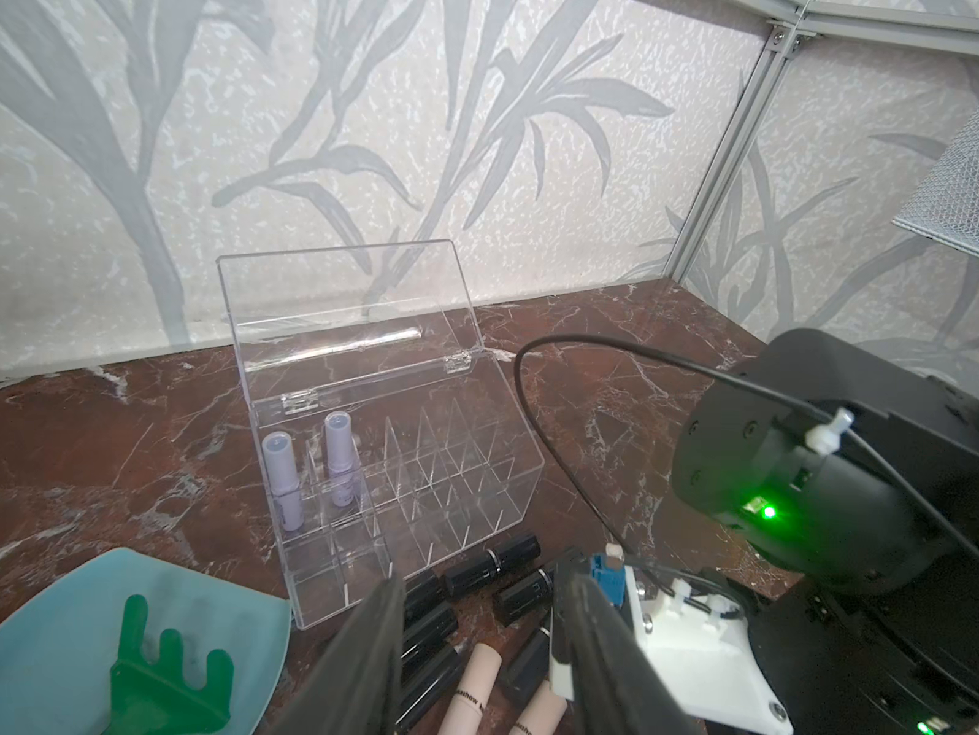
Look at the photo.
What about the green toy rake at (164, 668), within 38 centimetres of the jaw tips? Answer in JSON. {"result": true}
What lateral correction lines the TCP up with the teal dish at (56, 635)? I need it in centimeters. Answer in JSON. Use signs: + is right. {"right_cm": -23.7}
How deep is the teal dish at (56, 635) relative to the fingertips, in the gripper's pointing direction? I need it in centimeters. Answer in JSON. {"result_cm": 7.9}
